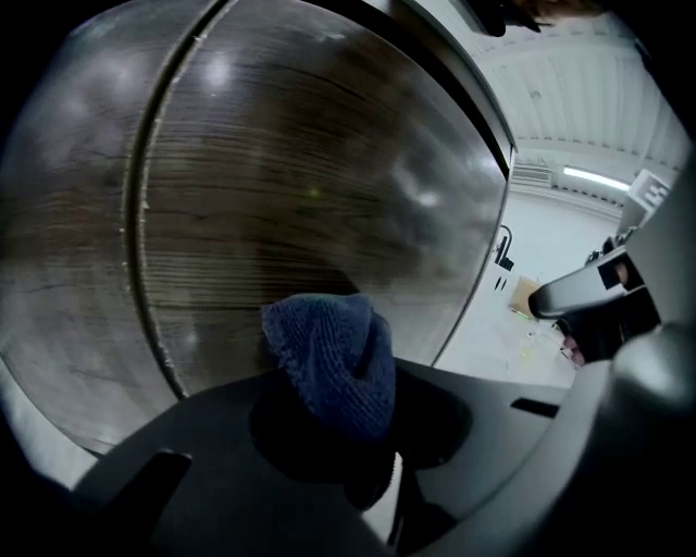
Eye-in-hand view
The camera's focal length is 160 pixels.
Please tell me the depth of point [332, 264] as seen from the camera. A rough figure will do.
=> Looks like 11 cm.
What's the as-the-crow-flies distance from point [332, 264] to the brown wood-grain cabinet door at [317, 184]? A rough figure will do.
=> My estimate is 5 cm.
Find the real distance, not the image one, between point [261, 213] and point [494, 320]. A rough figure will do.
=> The distance is about 171 cm.
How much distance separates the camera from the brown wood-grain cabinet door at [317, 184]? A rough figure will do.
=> Around 9 cm.
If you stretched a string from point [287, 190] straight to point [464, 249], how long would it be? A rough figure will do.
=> It's about 20 cm.
